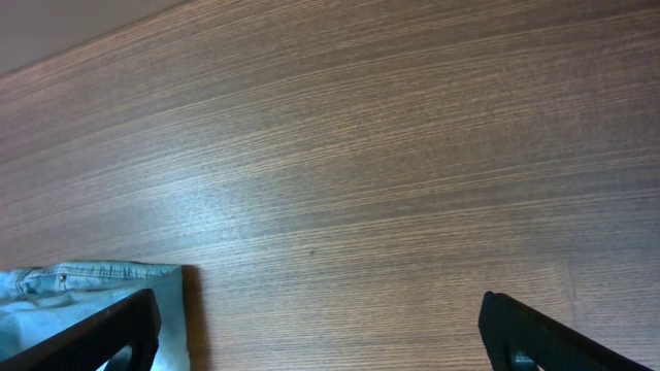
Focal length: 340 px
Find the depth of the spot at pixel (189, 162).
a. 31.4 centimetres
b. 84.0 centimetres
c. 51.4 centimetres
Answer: a
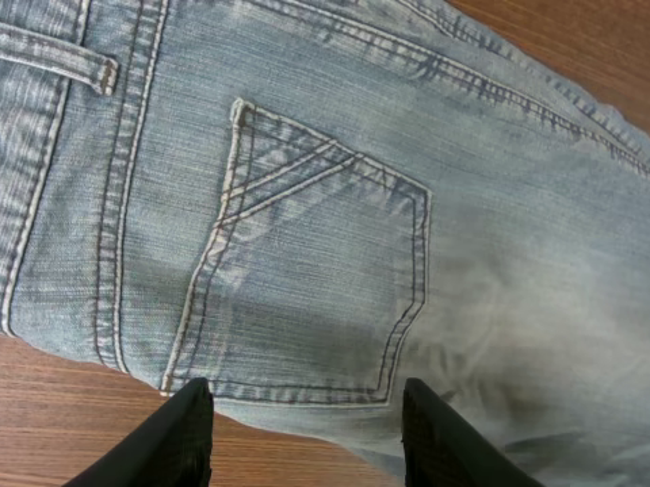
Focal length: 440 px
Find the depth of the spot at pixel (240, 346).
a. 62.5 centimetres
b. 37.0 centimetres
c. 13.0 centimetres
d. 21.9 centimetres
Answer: d
